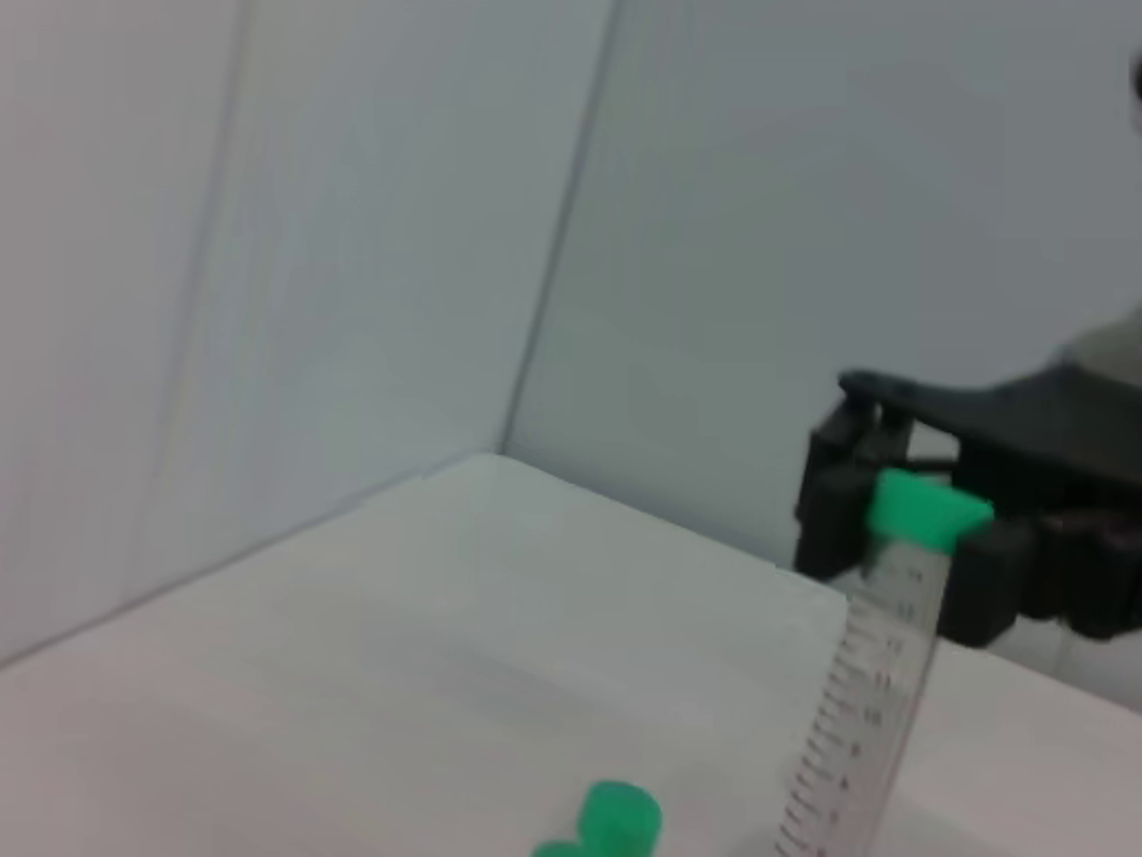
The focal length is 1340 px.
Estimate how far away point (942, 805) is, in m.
0.641
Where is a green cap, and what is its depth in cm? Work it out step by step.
Pixel: (619, 822)
Edge pixels: (579, 819), (661, 819)
Size in pixels = 661 - 579 = 82 px
Actual size ≈ 2.1 cm
Depth = focal length × actual size / size in pixels = 1340 × 2.1 / 82 = 34.3 cm
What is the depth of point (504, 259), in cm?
84.9
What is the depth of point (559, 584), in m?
0.758
